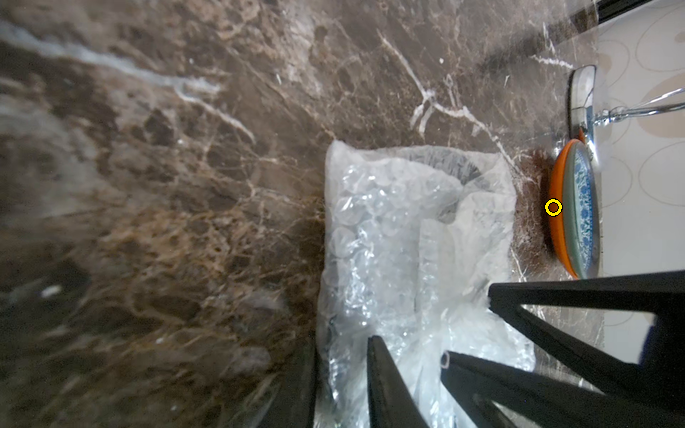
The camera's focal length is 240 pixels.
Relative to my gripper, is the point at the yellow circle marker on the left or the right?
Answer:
right
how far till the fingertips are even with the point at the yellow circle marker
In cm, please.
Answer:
roughly 15.8 cm
